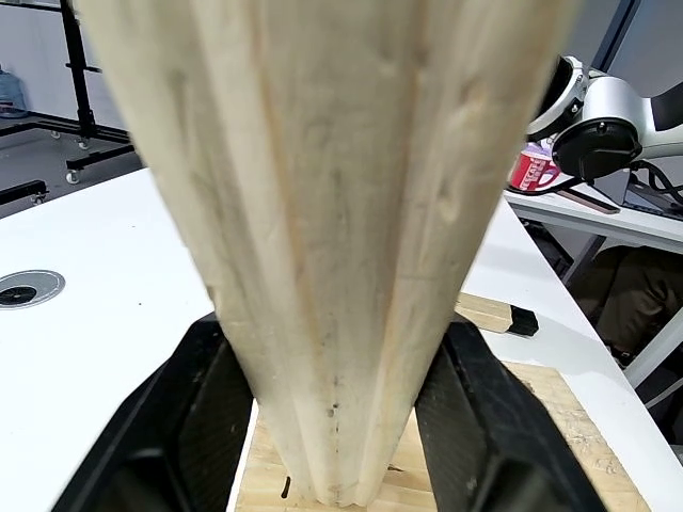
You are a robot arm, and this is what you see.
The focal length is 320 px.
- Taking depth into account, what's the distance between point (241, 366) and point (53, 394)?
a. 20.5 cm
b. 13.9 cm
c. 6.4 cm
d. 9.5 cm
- a.
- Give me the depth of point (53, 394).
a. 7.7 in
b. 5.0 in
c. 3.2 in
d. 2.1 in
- a.
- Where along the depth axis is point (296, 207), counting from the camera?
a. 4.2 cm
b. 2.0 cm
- a.
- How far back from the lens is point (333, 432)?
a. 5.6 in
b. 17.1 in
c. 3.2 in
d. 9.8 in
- c.
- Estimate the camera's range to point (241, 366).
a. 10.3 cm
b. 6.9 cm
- b.
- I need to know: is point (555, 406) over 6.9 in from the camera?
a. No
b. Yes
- b.
